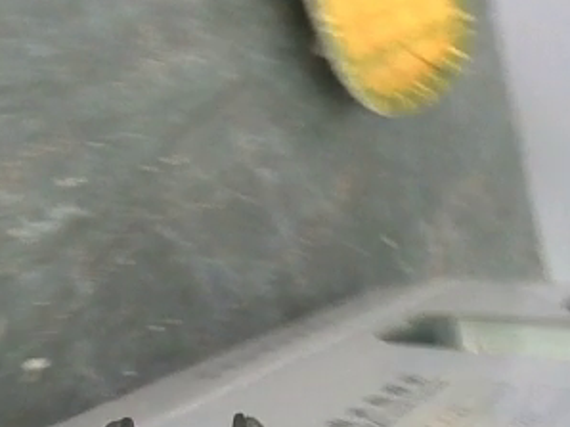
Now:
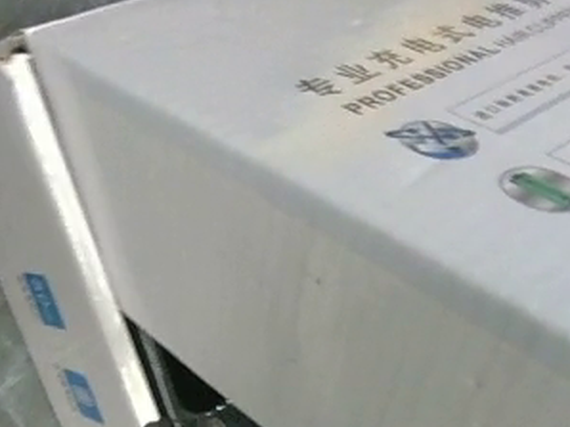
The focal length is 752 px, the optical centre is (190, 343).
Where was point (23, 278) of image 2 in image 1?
out of view
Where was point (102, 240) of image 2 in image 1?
out of view
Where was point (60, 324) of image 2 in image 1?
out of view
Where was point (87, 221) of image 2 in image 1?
out of view
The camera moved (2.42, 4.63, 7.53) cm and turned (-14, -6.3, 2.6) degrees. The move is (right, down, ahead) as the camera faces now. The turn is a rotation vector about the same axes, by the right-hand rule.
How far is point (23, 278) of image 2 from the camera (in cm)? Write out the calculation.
Same point in image 1: out of view, so can't triangulate
Depth by eye: about 20.0 cm
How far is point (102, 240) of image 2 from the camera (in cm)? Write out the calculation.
Same point in image 1: out of view, so can't triangulate
Depth by eye: about 16.8 cm
